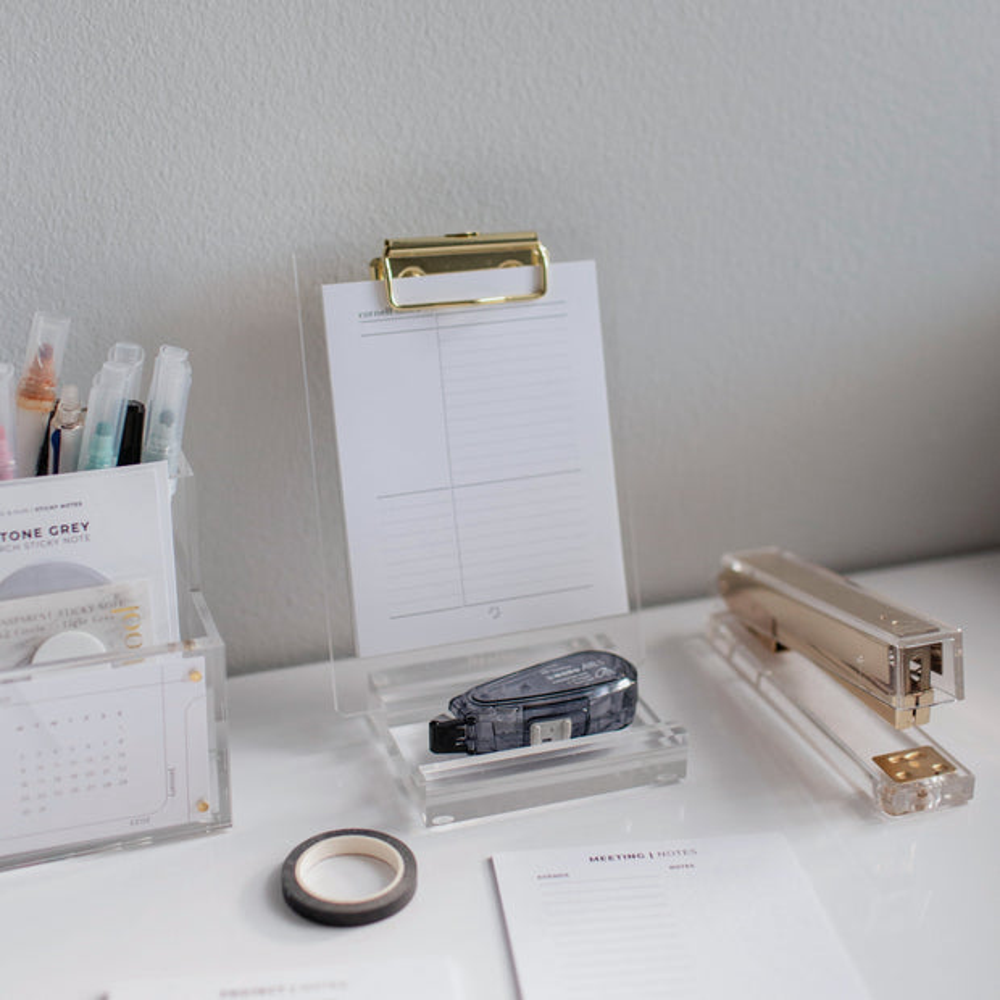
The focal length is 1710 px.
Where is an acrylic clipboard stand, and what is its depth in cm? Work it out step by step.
Location: (465, 663)
Edges: (295, 257), (557, 799)
Size in pixels = √((557 − 295)² + (799 − 257)²) = 602 px
Physical size ≈ 23.0 cm
Depth = focal length × physical size ÷ size in pixels = 1710 × 23.0 ÷ 602 = 65.3 cm
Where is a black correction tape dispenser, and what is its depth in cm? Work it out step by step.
Location: (541, 705)
Edges: (431, 733), (634, 681)
Size in pixels = √((634 − 431)² + (733 − 681)²) = 210 px
Physical size ≈ 7.6 cm
Depth = focal length × physical size ÷ size in pixels = 1710 × 7.6 ÷ 210 = 61.9 cm
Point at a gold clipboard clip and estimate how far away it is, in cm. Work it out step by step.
Location: (460, 262)
Edges: (371, 268), (547, 257)
Size in pixels = √((547 − 371)² + (268 − 257)²) = 176 px
Physical size ≈ 6.8 cm
Depth = focal length × physical size ÷ size in pixels = 1710 × 6.8 ÷ 176 = 66.1 cm
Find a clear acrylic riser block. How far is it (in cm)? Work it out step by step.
Location: (518, 766)
Edges: (373, 725), (686, 760)
Size in pixels = √((686 − 373)² + (760 − 725)²) = 315 px
Physical size ≈ 11.4 cm
Depth = focal length × physical size ÷ size in pixels = 1710 × 11.4 ÷ 315 = 61.9 cm
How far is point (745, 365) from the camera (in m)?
0.748
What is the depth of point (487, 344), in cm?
66.7
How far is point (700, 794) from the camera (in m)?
0.617
